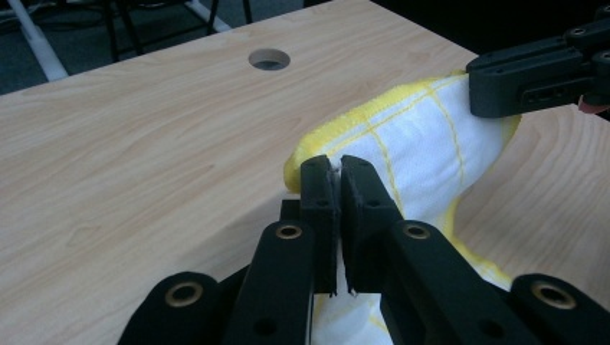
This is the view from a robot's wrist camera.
point (308, 278) observed depth: 57 millimeters
point (200, 223)/point (233, 72) farther from lens: Point (233, 72)
est. distance point (233, 72) to point (440, 206): 280 millimeters
